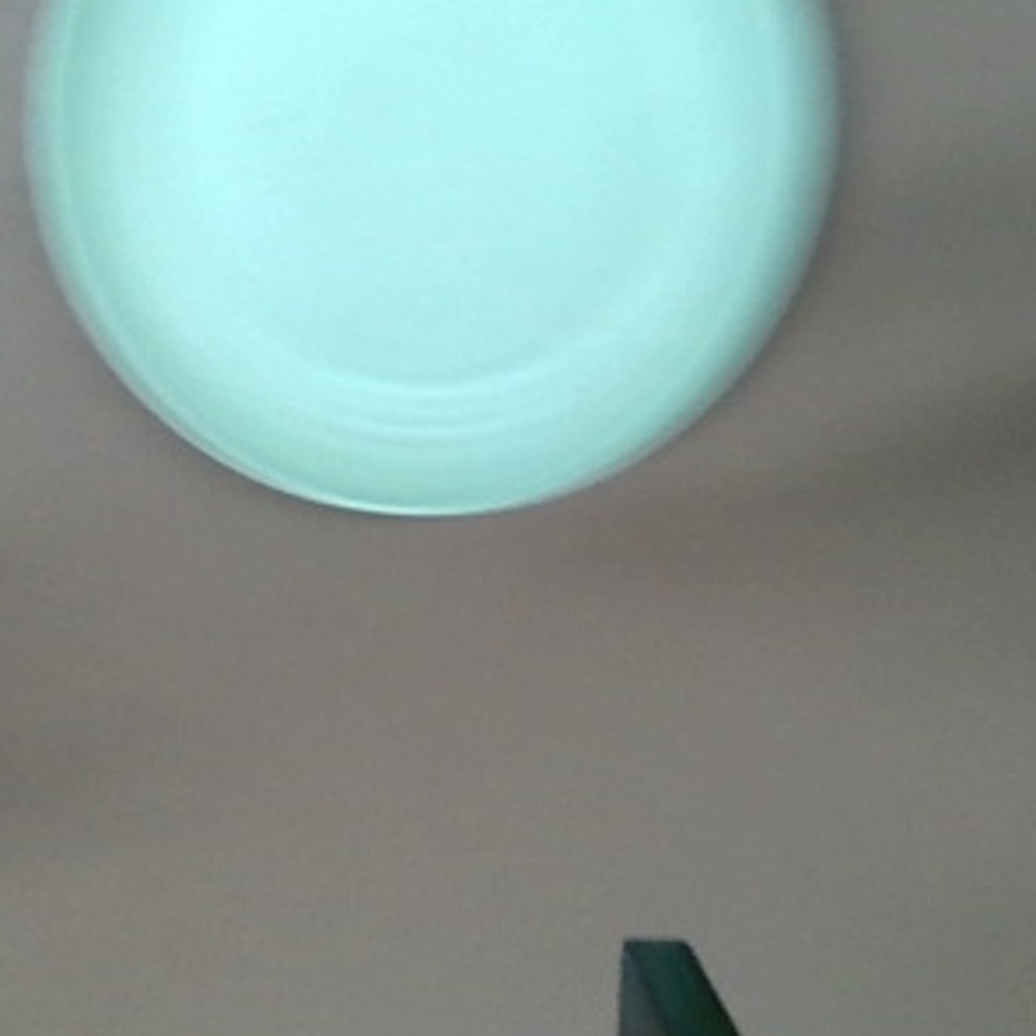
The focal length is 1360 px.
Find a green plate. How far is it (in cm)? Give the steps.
Position in the image: (435, 89)
Edge pixels: (29, 113), (831, 113)
Size in the image = 831 - 29 = 802 px
Physical size: about 23.7 cm
Distance = focal length * physical size / size in the image = 1360 * 23.7 / 802 = 40.2 cm
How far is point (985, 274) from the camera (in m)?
0.39
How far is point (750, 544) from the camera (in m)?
0.43
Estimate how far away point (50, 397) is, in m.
0.47
